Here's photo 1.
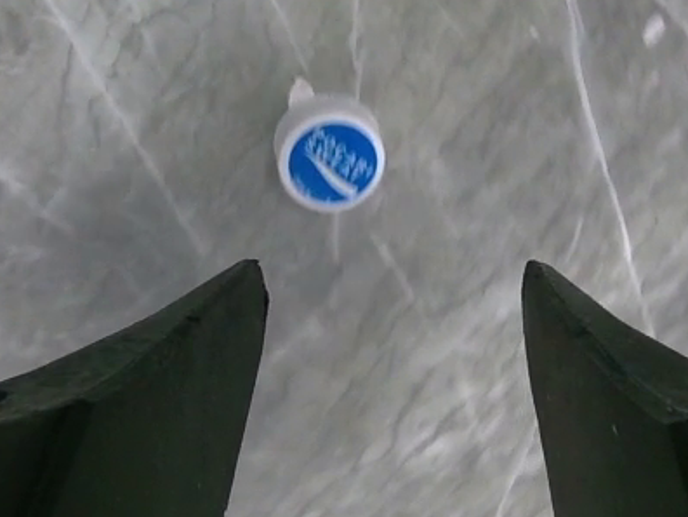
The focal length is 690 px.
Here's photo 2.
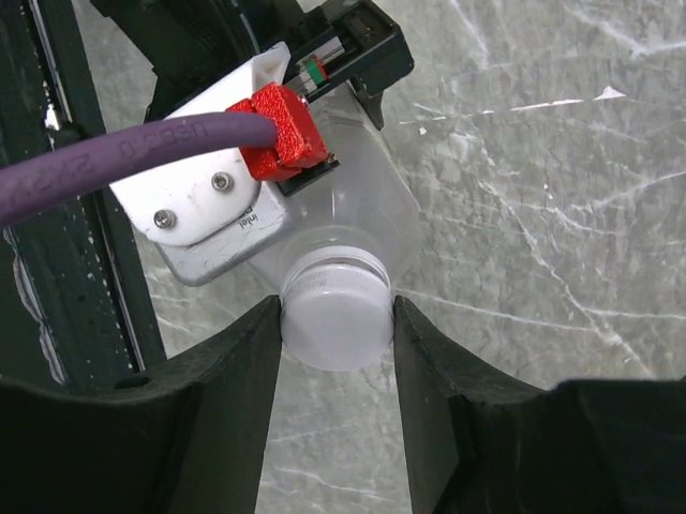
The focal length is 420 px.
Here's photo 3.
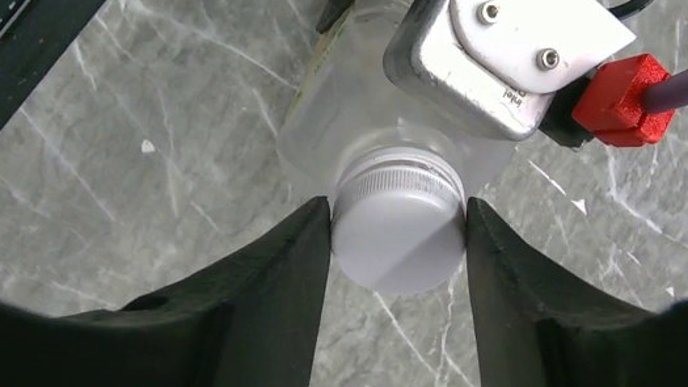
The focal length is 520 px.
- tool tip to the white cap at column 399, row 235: 9 mm
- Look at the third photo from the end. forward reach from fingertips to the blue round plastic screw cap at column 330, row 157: 45 mm
